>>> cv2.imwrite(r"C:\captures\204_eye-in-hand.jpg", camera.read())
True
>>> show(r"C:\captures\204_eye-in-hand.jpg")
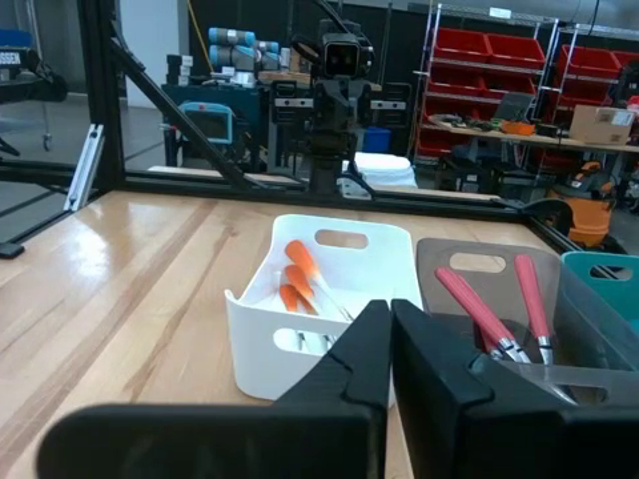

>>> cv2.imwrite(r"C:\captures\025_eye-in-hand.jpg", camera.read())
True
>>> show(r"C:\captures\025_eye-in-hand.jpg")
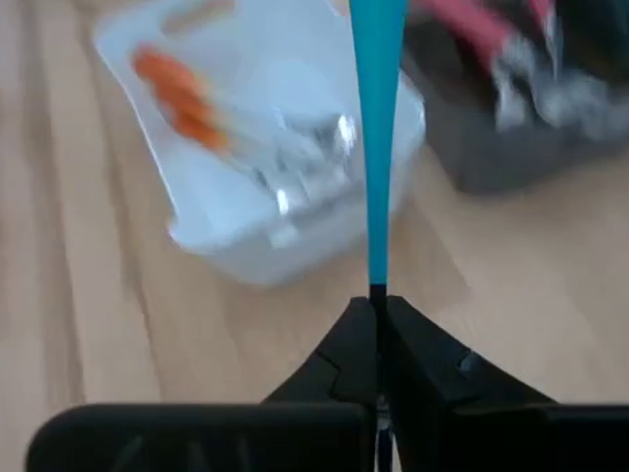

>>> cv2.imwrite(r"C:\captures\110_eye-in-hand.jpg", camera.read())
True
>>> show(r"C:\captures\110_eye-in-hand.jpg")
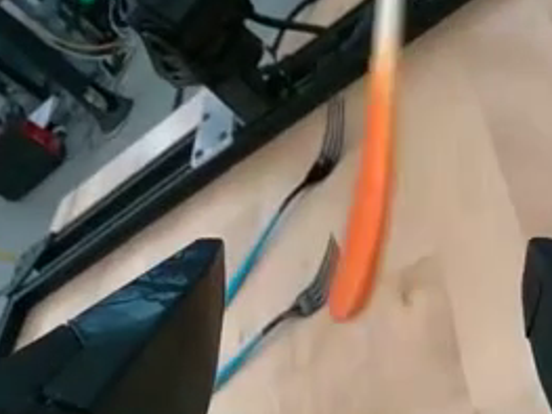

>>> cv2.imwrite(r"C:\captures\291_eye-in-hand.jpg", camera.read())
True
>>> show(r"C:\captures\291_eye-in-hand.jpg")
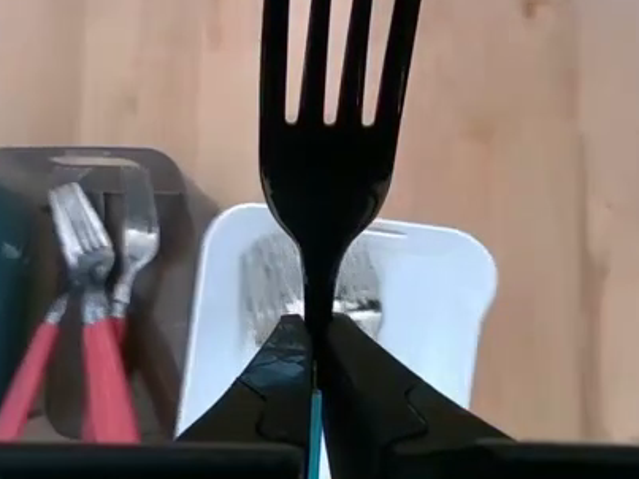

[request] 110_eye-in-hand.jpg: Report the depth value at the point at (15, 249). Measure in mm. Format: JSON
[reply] {"value_mm": 3811}
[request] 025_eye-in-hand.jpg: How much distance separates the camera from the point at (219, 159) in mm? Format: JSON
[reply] {"value_mm": 313}
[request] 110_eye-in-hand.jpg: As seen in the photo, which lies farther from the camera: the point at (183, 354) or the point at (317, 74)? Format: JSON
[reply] {"value": "point at (317, 74)"}
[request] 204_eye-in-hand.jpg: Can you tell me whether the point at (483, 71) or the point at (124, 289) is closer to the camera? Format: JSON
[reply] {"value": "point at (124, 289)"}
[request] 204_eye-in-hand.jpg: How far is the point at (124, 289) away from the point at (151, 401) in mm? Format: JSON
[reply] {"value_mm": 171}
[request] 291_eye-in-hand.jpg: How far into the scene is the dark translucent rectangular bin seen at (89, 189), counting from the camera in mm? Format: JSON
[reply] {"value_mm": 332}
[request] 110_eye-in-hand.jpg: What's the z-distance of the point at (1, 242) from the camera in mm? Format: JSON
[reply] {"value_mm": 4071}
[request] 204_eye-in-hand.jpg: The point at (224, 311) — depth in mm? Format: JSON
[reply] {"value_mm": 427}
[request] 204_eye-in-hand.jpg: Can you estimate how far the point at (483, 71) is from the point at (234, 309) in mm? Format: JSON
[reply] {"value_mm": 4055}
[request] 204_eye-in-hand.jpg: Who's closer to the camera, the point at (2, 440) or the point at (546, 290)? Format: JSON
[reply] {"value": "point at (2, 440)"}
